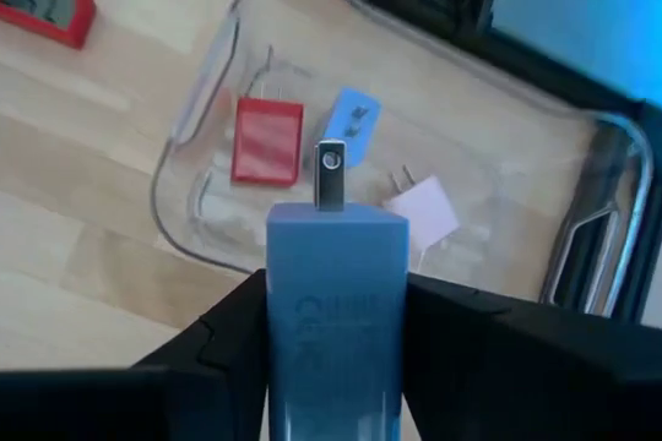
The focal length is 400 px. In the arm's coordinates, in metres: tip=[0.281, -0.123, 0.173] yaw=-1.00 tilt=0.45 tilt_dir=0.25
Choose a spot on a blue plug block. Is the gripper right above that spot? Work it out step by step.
Blue plug block: at (335, 250)
Going straight down, the gripper lands at: (330, 286)
Offset right in the picture ≈ -0.007 m
Offset up in the picture ≈ 0.010 m
Picture right, in the arm's axes = (cos(yaw), sin(yaw)) = (cos(-1.00), sin(-1.00)) = (0.540, -0.841)
Picture up, in the arm's axes = (-sin(yaw), cos(yaw)) = (0.841, 0.540)
Move = offset right * picture right + offset up * picture up = -0.007 * (0.540, -0.841) + 0.010 * (0.841, 0.540) = (0.005, 0.011) m
New position = tip + move = (0.281, -0.123) + (0.005, 0.011) = (0.286, -0.112) m
Length of the move = sqrt(0.005^2 + 0.011^2) = 0.012 m
Lined up (within 0.02 m)? 0.012 < 0.02, so yes
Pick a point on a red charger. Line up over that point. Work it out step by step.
Red charger: at (270, 120)
Going straight down, the gripper lands at: (330, 286)
Offset right in the picture ≈ -0.002 m
Offset up in the picture ≈ 0.095 m
Picture right, in the arm's axes = (cos(yaw), sin(yaw)) = (cos(-1.00), sin(-1.00)) = (0.540, -0.841)
Picture up, in the arm's axes = (-sin(yaw), cos(yaw)) = (0.841, 0.540)
Move = offset right * picture right + offset up * picture up = -0.002 * (0.540, -0.841) + 0.095 * (0.841, 0.540) = (0.079, 0.053) m
New position = tip + move = (0.281, -0.123) + (0.079, 0.053) = (0.360, -0.070) m
Length of the move = sqrt(0.079^2 + 0.053^2) = 0.095 m
Lined up already (within 0.02 m)? 0.095 >= 0.02, so no
